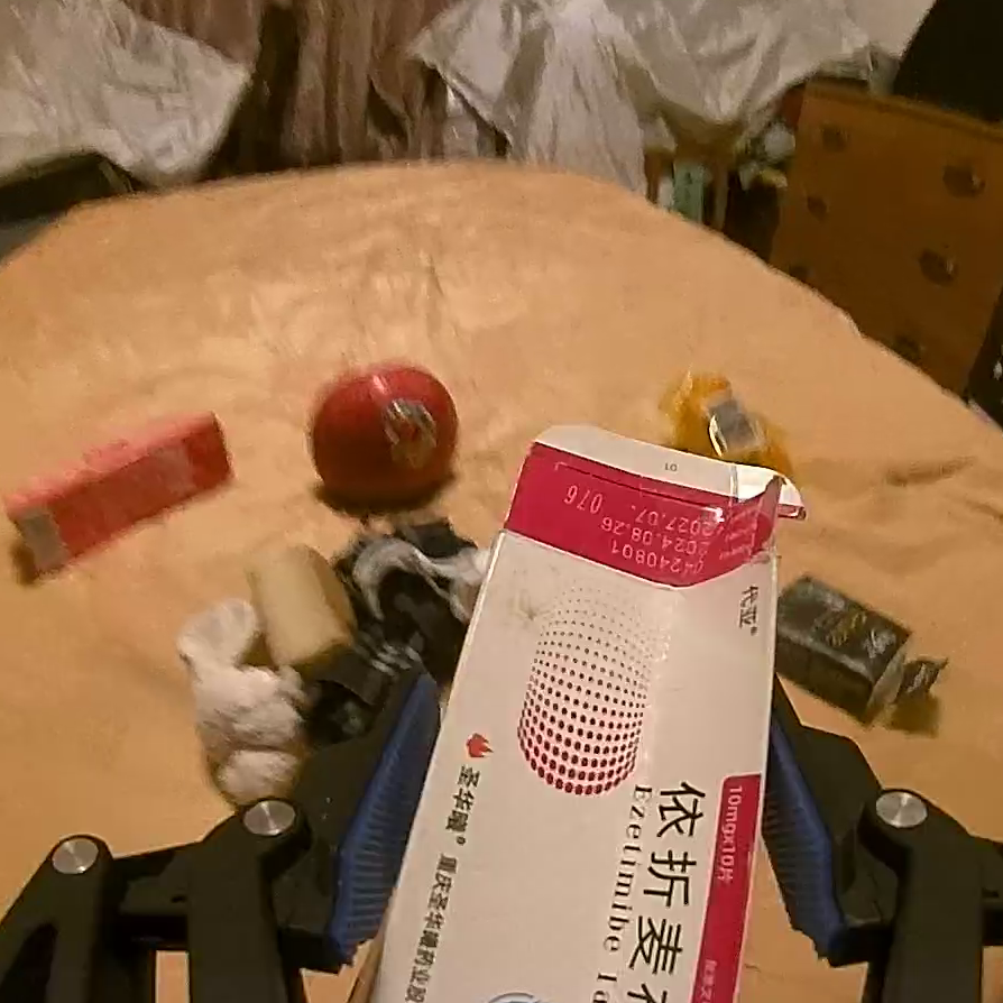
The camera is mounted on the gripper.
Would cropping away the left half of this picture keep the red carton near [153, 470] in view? no
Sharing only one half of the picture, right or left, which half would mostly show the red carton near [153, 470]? left
